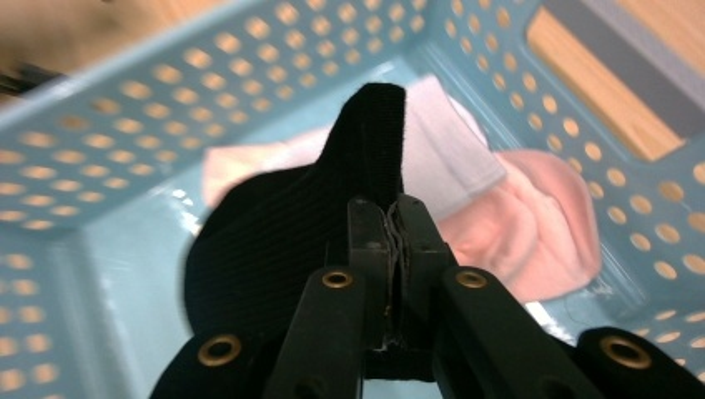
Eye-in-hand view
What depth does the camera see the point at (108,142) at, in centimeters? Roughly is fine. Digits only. 17
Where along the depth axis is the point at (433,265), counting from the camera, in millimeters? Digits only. 76
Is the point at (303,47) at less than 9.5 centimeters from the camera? No
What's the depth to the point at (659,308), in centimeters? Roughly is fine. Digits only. 17
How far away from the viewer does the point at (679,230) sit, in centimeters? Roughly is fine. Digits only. 15
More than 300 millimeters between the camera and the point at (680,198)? No
